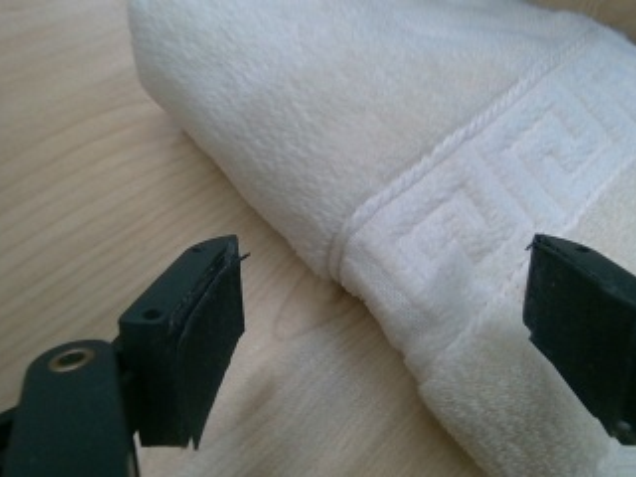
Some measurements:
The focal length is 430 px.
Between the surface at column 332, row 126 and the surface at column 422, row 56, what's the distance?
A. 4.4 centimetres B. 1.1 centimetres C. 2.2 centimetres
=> A
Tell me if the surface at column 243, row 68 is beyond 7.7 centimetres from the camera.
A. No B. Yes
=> B
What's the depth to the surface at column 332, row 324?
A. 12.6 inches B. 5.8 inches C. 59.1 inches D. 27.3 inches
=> B
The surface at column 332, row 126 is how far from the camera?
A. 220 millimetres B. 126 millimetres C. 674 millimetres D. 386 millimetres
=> B
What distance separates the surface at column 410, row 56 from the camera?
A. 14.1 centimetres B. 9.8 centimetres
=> A
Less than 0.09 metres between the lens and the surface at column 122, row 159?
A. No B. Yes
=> A
